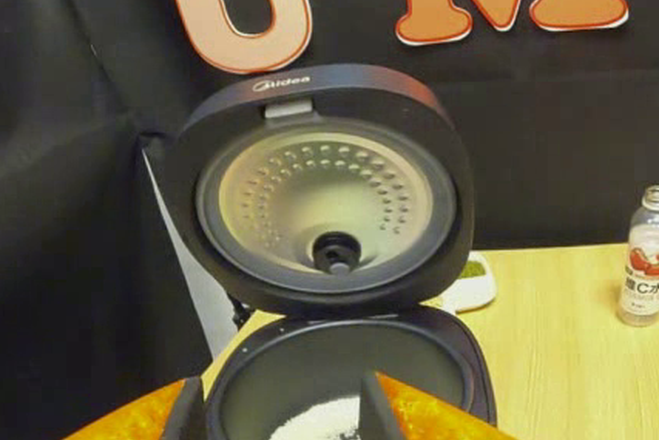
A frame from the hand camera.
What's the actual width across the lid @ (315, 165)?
Probably around 230 mm.
